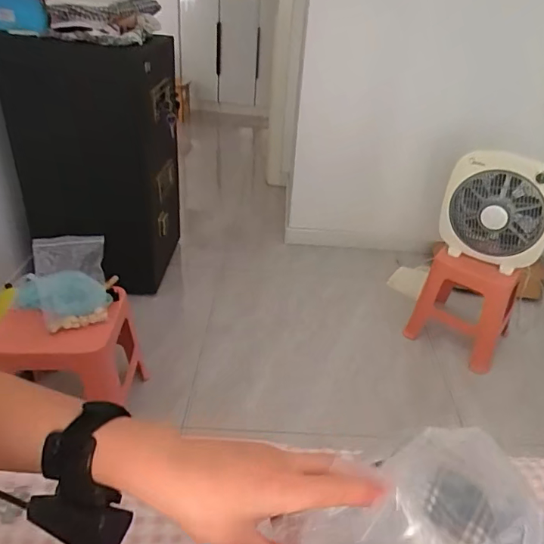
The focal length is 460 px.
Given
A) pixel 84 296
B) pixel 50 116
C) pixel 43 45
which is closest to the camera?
pixel 84 296

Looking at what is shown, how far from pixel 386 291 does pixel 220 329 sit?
0.657 metres

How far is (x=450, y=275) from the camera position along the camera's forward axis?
1.607m

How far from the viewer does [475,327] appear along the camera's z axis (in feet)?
5.412

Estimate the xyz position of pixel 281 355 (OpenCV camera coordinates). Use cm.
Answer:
(3.5, 29.4, 164.5)

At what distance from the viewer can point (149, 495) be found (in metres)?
0.318

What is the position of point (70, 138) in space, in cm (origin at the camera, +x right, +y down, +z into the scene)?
(-66.2, -44.3, 156.1)

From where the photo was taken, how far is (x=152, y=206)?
1738mm

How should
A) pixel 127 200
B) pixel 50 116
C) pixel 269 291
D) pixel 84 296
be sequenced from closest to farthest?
pixel 84 296 → pixel 50 116 → pixel 127 200 → pixel 269 291

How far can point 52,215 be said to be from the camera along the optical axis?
5.675 feet

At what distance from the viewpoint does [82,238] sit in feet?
3.692

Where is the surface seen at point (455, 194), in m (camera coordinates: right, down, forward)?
(0.621, -0.262, 1.509)

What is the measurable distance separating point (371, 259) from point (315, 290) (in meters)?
0.335

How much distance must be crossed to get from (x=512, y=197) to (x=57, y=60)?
1443mm

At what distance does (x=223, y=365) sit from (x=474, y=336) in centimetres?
91.9

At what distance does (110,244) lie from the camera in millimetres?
1796

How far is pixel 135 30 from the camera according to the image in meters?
1.302

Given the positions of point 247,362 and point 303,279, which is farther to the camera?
point 303,279

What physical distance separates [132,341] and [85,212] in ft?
1.930

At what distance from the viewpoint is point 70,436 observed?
0.333 meters

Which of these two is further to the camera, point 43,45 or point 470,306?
point 470,306

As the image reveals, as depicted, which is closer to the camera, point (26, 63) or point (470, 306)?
point (26, 63)

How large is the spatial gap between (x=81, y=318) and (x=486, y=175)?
1.250m
